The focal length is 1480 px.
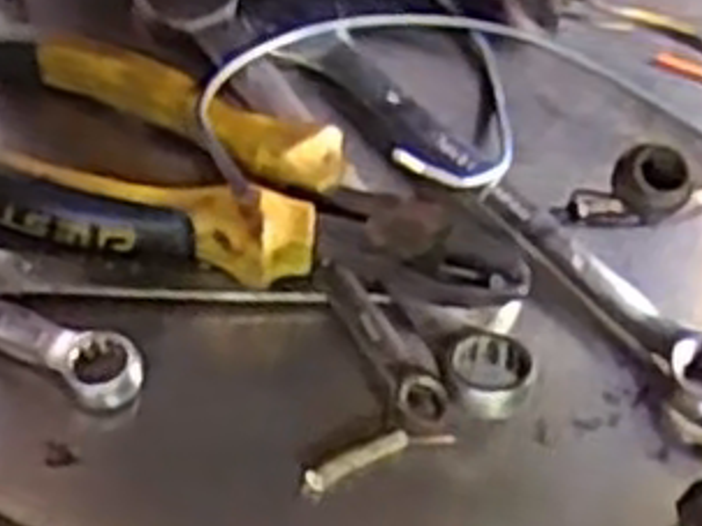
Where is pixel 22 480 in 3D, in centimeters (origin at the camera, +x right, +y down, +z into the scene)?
(-7.4, 4.9, 33.1)

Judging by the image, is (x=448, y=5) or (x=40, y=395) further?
(x=448, y=5)

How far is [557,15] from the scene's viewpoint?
43.7 centimetres

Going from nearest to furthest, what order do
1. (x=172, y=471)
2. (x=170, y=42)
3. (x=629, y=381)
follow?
(x=172, y=471) < (x=629, y=381) < (x=170, y=42)

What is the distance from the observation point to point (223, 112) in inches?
14.44

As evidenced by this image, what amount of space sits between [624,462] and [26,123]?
0.18 meters

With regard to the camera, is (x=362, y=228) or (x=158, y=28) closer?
(x=362, y=228)

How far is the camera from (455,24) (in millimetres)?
440

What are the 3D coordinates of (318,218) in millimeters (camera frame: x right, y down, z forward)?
(-8, -11, 360)

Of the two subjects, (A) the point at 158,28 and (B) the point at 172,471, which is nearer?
(B) the point at 172,471

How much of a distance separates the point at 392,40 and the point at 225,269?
10.8 cm

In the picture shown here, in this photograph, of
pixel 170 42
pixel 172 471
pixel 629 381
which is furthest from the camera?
pixel 170 42

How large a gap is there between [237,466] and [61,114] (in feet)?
0.39

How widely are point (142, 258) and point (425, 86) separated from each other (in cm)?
10.7

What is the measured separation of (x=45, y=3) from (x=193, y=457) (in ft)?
0.50

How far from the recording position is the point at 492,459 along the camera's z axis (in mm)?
359

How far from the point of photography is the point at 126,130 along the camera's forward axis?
0.40 meters

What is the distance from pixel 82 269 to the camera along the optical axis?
0.36m

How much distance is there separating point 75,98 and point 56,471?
0.12m

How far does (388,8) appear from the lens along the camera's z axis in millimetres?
438

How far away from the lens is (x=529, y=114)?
0.43 m

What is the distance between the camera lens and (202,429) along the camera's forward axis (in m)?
0.35

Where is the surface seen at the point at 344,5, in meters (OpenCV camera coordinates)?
(-0.002, -0.076, 0.434)
